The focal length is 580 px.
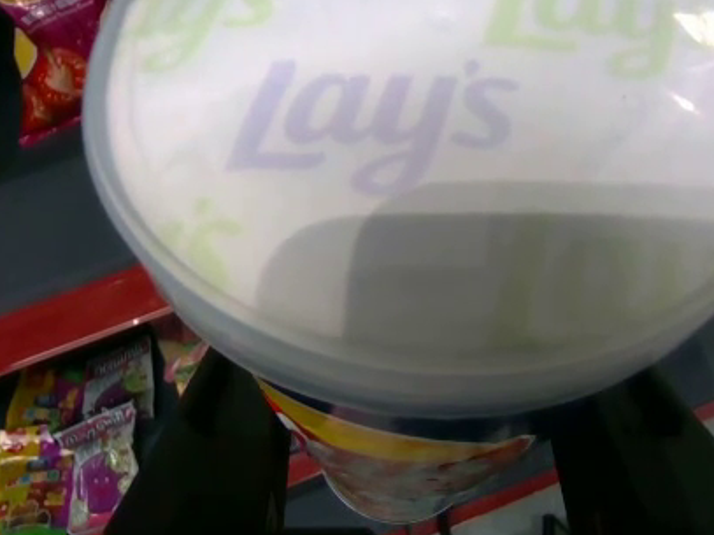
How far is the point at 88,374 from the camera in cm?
81.1

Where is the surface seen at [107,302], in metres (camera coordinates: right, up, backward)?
(-0.167, -0.024, -0.390)

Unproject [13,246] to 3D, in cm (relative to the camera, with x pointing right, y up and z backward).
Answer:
(-25.0, 1.5, -42.2)

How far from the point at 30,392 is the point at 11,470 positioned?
0.109 metres

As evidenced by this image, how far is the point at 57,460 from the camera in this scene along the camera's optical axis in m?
0.741

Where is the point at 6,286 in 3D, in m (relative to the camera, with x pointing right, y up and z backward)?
(-0.239, -0.013, -0.395)

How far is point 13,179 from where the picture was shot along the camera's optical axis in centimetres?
47.6

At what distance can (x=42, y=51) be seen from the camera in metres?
0.458

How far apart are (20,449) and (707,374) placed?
120.8 centimetres

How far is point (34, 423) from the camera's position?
2.565 ft

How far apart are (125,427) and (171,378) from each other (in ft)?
0.271

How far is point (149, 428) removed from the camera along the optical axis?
739 millimetres

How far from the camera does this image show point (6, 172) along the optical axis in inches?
19.10

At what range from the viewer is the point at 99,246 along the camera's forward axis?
1.318 feet

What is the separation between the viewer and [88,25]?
0.451 metres

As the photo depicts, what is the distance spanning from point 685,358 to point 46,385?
1.154 metres
